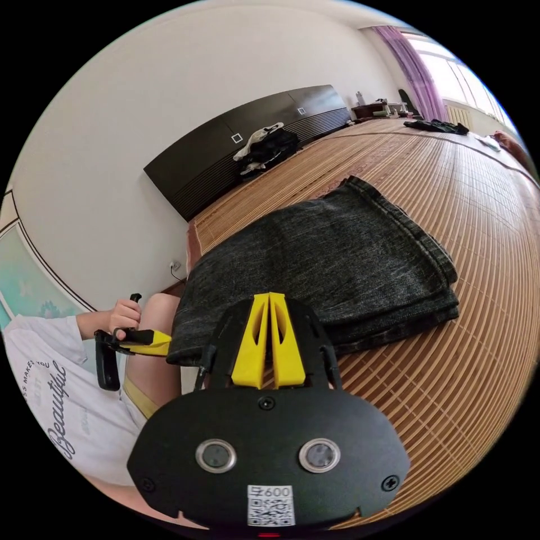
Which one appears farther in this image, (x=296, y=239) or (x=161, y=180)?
(x=161, y=180)

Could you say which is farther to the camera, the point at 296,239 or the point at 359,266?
the point at 296,239

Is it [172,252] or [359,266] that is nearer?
[359,266]

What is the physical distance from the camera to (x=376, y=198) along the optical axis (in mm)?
223

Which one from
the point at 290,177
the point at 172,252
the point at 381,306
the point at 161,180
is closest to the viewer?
the point at 381,306

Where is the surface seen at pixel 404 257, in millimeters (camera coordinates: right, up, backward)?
(173, 24, -160)

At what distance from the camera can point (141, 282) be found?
4.974 ft

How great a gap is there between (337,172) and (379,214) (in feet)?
1.195

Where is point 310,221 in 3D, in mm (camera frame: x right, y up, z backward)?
(72, 97, -270)

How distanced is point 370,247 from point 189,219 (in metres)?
1.536

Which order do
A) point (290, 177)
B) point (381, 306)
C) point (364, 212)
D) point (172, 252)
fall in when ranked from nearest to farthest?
point (381, 306) → point (364, 212) → point (290, 177) → point (172, 252)

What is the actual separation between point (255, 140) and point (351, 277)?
1125 mm

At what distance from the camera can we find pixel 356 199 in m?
0.254

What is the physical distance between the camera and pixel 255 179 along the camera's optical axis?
3.060 feet

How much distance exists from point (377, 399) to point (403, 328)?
0.086 m

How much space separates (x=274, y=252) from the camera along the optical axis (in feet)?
0.915

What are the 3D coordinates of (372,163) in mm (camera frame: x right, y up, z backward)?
(346, 383, -392)

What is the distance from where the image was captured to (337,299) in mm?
177

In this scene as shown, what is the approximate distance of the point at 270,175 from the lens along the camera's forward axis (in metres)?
0.808

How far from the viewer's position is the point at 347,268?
193 mm

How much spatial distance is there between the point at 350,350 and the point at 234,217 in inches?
24.46

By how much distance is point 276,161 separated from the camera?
92.0cm

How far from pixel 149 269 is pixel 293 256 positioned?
188.3 centimetres
